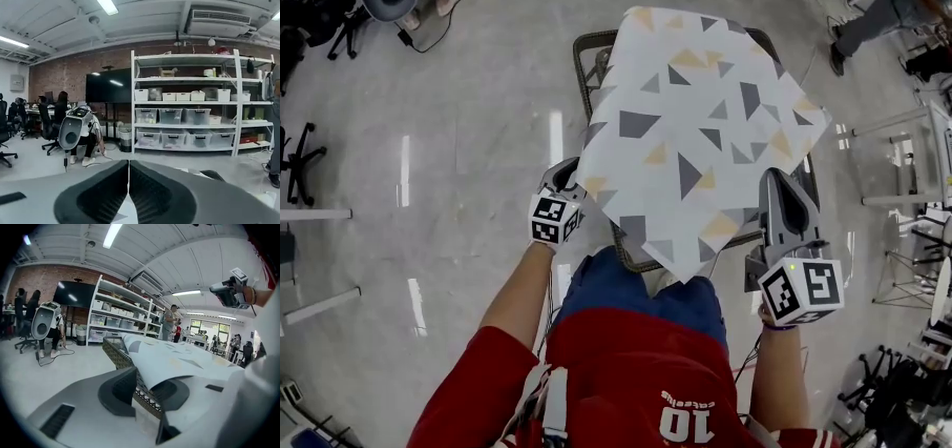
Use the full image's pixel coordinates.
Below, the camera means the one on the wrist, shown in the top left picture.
Query: Guess how far pixel column 42, row 169 is from the lens. Answer in cm. Answer in a sentence.
Result: Pixel column 42, row 169 sits about 141 cm away.
Query: Guess how far pixel column 175, row 112 is from the lens. Answer in cm. Answer in a sentence.
Result: Pixel column 175, row 112 sits about 204 cm away.
Query: Guess how far pixel column 96, row 30 is from the lens. Answer in cm. Answer in a sentence.
Result: Pixel column 96, row 30 sits about 234 cm away.
Query: Guess how far pixel column 216, row 62 is from the lens. Answer in cm. Answer in a sentence.
Result: Pixel column 216, row 62 sits about 212 cm away.
Query: Guess how far pixel column 29, row 55 is from the lens. Answer in cm. Answer in a sentence.
Result: Pixel column 29, row 55 sits about 295 cm away.
Query: Guess how far pixel column 134, row 97 is from the lens. Answer in cm. Answer in a sentence.
Result: Pixel column 134, row 97 sits about 214 cm away.
Query: From this vantage point, how far off is pixel column 210, row 168, in cm? Tell me briefly.
Result: About 163 cm.
